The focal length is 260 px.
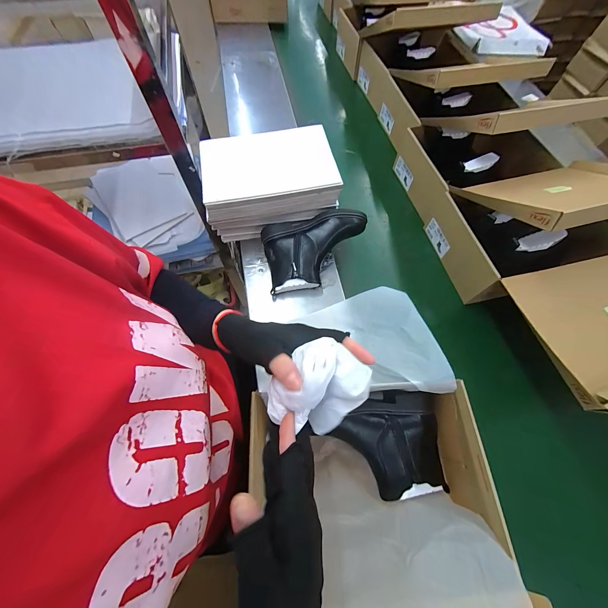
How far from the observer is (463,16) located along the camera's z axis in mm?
783

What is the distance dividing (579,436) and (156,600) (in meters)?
1.12

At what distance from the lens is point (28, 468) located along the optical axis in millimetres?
143

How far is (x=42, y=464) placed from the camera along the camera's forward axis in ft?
0.48

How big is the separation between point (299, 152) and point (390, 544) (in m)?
0.77

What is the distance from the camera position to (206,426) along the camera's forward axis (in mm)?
275

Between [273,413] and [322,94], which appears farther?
[322,94]

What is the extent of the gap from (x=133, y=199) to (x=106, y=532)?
87.9 centimetres

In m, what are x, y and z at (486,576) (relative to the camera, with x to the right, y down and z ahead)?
(0.231, 0.344, 0.322)

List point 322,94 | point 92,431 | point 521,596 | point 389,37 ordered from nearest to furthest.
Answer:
point 92,431 → point 521,596 → point 389,37 → point 322,94

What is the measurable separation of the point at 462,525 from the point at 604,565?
641mm

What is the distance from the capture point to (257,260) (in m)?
0.65

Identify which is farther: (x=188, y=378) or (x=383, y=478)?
(x=383, y=478)

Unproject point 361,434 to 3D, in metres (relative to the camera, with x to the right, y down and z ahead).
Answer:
(0.099, 0.224, 0.438)

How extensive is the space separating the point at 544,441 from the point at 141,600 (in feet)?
3.61

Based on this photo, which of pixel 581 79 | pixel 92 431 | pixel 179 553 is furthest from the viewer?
pixel 581 79

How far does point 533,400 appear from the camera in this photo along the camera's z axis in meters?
0.57

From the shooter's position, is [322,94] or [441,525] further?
[322,94]

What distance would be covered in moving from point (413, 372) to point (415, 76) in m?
0.81

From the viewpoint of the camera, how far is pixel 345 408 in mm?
252

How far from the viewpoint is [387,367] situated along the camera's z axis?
1.491 ft

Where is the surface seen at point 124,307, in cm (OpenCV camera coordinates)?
(-16.5, 0.3, 23.4)

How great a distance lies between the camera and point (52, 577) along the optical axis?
0.446 feet
